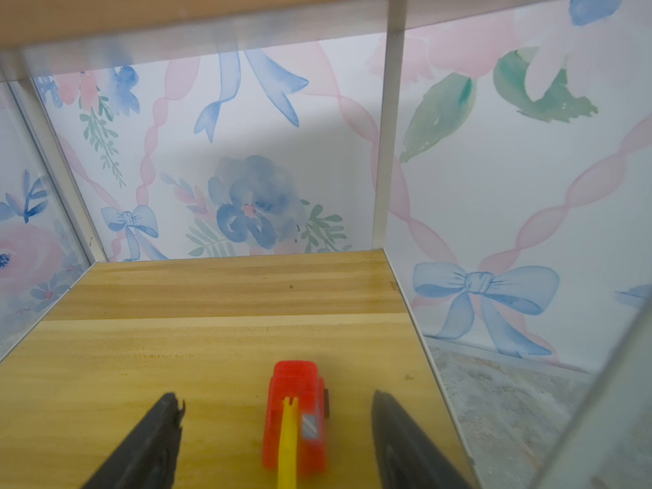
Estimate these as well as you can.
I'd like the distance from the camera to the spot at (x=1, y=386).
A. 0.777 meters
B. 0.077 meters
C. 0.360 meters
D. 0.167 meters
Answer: D
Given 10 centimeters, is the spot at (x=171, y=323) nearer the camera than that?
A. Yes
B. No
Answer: B
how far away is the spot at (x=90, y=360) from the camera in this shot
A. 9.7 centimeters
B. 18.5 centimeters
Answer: B
